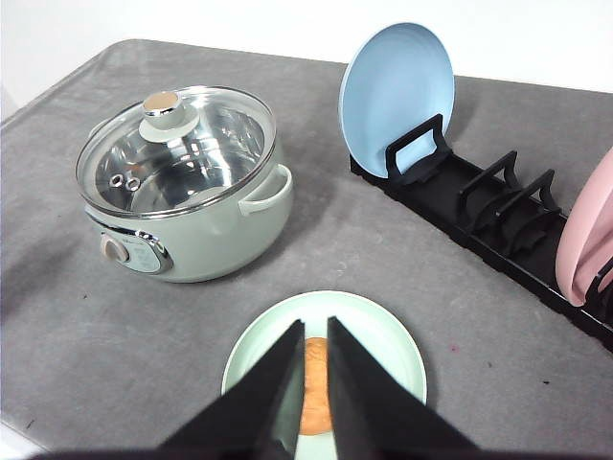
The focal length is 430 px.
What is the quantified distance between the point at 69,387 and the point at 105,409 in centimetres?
5.6

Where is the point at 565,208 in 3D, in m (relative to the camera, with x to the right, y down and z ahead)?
(0.325, -0.026, 0.565)

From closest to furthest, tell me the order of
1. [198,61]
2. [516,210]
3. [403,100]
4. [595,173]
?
1. [595,173]
2. [516,210]
3. [403,100]
4. [198,61]

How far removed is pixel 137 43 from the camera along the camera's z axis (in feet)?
3.429

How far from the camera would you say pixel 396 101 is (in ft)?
1.986

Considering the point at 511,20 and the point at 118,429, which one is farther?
the point at 511,20

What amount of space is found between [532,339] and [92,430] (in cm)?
46.2

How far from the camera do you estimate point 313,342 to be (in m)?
0.432

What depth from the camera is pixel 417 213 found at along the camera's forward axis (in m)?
0.587

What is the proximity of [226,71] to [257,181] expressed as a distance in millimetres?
521

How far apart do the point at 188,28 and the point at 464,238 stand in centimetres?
80.5

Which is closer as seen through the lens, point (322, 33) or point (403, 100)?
point (403, 100)

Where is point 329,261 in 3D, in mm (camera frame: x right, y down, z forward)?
(19, 42, 551)

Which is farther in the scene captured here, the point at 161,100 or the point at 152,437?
the point at 161,100

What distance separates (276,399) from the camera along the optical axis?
7.3cm

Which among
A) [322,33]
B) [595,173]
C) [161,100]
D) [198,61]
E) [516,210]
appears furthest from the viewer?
[198,61]

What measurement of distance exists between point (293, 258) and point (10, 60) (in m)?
1.362

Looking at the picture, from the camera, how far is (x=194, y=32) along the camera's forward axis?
0.988 meters

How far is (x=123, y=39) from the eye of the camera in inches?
42.77

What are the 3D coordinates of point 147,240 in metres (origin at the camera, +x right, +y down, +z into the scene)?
(-0.179, 0.012, 0.463)

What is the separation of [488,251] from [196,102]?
1.382 ft

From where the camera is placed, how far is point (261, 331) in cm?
47.5

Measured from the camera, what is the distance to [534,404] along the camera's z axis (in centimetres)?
41.3
